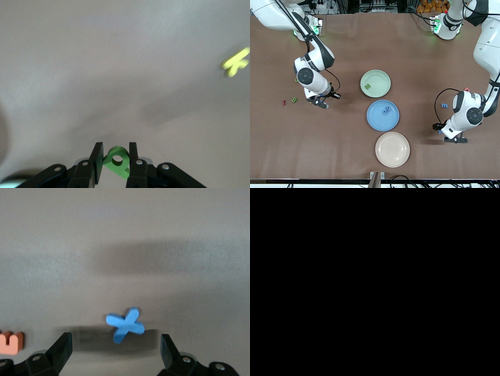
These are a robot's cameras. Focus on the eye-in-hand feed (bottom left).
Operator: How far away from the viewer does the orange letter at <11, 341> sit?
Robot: 5.7 inches
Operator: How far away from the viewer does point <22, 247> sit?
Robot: 5.6 inches
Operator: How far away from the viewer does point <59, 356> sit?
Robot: 4.9 inches
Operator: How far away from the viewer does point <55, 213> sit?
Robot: 5.4 inches
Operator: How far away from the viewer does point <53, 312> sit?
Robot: 5.9 inches
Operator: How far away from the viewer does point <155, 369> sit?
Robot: 6.4 inches
